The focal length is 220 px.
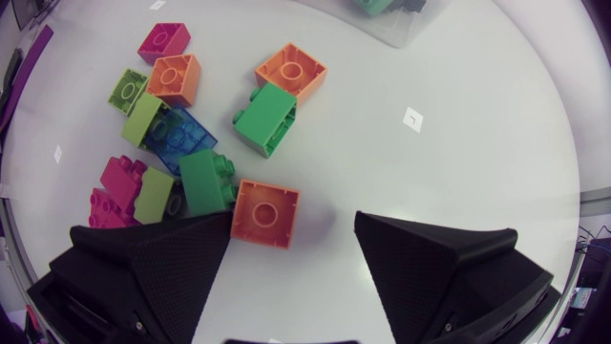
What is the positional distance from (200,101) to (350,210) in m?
0.125

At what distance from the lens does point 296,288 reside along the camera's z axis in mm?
121

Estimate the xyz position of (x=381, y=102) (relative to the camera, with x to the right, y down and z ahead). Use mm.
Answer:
(61, -42, 145)

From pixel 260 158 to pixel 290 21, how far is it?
11.7 cm

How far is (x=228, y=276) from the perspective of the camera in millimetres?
120

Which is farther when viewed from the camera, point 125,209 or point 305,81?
point 305,81

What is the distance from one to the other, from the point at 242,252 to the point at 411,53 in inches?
8.09

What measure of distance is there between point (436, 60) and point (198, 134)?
208 millimetres

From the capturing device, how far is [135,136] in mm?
100

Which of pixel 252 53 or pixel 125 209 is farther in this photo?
pixel 252 53

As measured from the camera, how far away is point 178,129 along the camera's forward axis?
114mm

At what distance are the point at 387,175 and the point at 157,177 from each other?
5.48 inches

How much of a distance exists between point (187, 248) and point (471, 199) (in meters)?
0.196

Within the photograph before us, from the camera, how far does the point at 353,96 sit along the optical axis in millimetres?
144

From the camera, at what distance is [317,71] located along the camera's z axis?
4.92 inches

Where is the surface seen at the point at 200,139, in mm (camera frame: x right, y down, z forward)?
(-54, -12, 113)

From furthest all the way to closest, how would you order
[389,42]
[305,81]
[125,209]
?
1. [389,42]
2. [305,81]
3. [125,209]

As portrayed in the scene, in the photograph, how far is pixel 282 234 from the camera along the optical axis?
0.348ft

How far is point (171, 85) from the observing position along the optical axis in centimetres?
11.8

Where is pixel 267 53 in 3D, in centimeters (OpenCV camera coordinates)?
(-2.2, -8.1, 14.7)

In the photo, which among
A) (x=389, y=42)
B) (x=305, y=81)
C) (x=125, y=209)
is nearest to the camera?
(x=125, y=209)

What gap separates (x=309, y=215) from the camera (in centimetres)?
12.9
